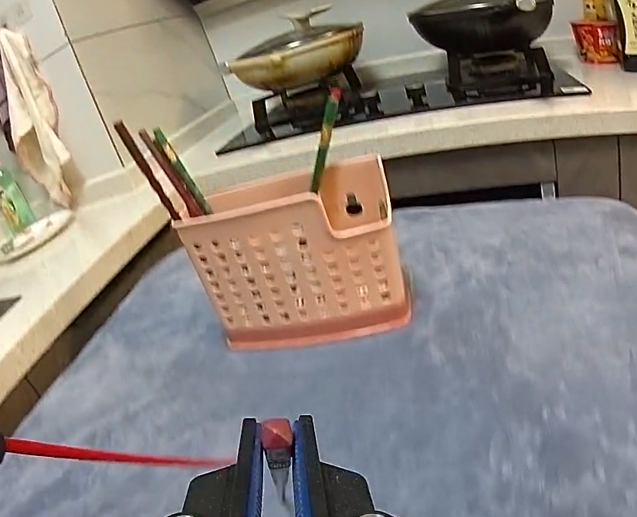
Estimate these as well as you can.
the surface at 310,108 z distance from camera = 105 centimetres
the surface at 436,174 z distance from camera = 79 centimetres
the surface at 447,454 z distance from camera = 30 centimetres
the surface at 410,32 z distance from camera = 119 centimetres
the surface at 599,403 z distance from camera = 29 centimetres
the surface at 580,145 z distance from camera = 70 centimetres
